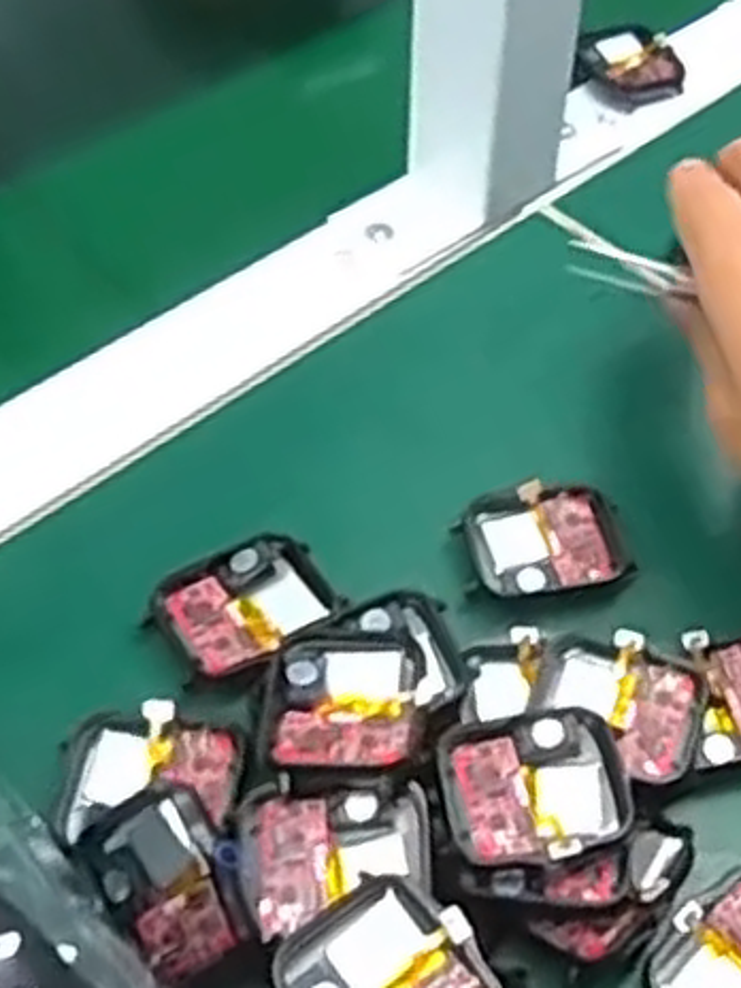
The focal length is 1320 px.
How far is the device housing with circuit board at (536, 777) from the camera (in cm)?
30.8
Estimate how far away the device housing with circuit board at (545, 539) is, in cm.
37.1
